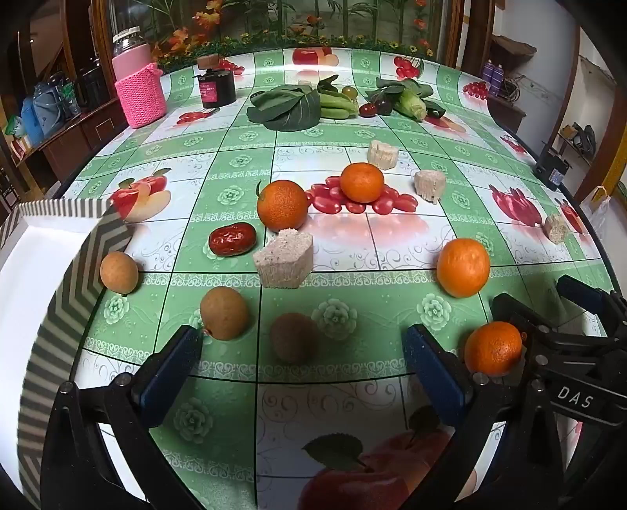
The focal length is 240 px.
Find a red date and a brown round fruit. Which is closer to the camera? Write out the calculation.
Red date: pixel (232, 244), depth: about 13.2 cm
Brown round fruit: pixel (294, 337), depth: about 9.7 cm
Comparison: 9.7 < 13.2
Answer: brown round fruit
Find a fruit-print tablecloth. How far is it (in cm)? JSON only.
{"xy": [353, 251], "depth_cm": 14.4}
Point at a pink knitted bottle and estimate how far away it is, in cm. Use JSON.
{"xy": [140, 90], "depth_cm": 25.0}
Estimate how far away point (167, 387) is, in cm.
7.3
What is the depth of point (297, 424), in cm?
8.8
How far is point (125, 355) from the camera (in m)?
0.101
